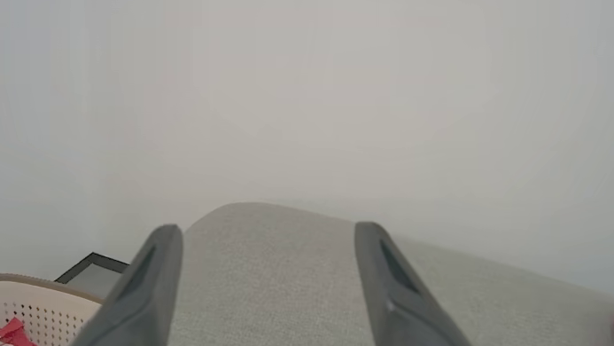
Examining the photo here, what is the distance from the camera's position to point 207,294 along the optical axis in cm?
40.9

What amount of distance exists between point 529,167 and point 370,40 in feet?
0.94

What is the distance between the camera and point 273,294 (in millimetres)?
420

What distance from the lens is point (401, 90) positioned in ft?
2.03

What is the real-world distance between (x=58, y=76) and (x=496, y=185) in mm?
710

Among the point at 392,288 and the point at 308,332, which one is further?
the point at 308,332

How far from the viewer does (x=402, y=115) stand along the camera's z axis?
63.2 centimetres

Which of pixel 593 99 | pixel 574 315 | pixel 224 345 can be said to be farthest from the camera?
pixel 593 99

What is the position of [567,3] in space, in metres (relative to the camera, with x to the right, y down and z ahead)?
(0.320, -0.210, 0.547)

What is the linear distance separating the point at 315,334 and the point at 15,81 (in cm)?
57.3

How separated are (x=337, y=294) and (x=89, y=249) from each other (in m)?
0.68

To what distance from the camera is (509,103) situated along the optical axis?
23.71 inches

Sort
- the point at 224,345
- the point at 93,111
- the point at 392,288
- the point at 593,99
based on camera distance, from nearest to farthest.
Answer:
the point at 392,288
the point at 224,345
the point at 593,99
the point at 93,111

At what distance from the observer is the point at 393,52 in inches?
23.70

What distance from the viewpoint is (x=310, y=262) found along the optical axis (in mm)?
474

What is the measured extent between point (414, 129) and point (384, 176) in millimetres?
83

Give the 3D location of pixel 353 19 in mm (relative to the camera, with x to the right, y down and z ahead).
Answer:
(62, -210, 597)

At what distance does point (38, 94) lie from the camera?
65.8 cm

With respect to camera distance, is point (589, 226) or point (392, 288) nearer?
point (392, 288)

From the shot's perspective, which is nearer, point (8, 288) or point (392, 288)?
point (392, 288)

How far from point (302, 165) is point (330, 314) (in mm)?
323

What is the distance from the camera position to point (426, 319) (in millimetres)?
77

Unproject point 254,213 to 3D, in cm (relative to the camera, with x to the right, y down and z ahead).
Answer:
(-7.1, 5.3, 57.5)
